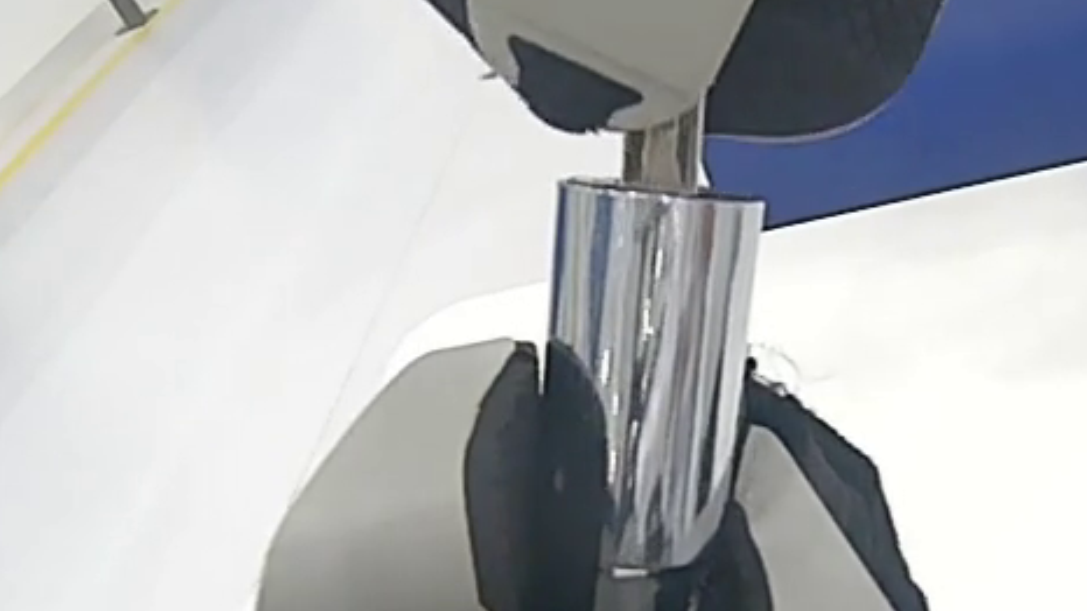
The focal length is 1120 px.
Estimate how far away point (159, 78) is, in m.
3.562
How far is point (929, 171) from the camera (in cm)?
67.8
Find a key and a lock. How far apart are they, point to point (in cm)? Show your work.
Key: pixel (668, 141), depth ≈ 10.2 cm
Lock: pixel (651, 378), depth ≈ 10.4 cm
Offset in the image plane ≈ 2.2 cm
Depth offset = 10.4 − 10.2 = 0.2 cm
Distance = √(offset in the image plane² + depth offset²) = √(2.2² + 0.2²) = 2.2 cm
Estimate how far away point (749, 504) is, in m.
0.111
